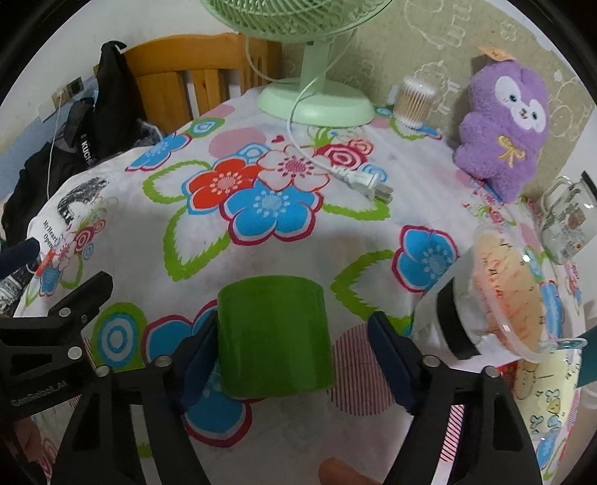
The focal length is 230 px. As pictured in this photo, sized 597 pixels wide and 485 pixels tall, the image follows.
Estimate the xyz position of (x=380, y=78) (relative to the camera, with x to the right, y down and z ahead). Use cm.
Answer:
(13.8, -29.4, 28.0)

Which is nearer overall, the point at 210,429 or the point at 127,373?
the point at 127,373

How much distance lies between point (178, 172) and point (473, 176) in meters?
0.362

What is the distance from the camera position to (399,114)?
11.07 inches

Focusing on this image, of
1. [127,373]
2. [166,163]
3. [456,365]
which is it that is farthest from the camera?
[166,163]

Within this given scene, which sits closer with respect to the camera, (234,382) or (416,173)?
(234,382)

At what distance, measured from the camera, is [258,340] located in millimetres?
82

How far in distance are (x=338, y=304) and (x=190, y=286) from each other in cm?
9.4

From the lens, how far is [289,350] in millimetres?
81

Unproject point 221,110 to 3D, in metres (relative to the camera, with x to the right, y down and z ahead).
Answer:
(-0.107, -0.201, 0.263)

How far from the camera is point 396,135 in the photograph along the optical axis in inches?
10.14

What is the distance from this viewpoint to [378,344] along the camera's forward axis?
9.4 centimetres

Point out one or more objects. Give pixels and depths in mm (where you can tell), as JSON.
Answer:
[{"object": "purple plush", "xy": [504, 142]}, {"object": "clear lidded container", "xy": [496, 295]}, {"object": "green fan", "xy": [317, 101], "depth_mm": 247}, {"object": "flowered tablecloth", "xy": [261, 209], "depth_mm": 171}, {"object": "green cup", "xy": [274, 336], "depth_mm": 82}, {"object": "glass jar", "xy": [571, 220]}]

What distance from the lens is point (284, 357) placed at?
0.259ft

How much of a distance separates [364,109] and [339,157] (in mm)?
121

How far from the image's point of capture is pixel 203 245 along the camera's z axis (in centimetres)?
15.1

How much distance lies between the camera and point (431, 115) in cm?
28.4

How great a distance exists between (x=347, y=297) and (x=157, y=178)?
0.663 feet
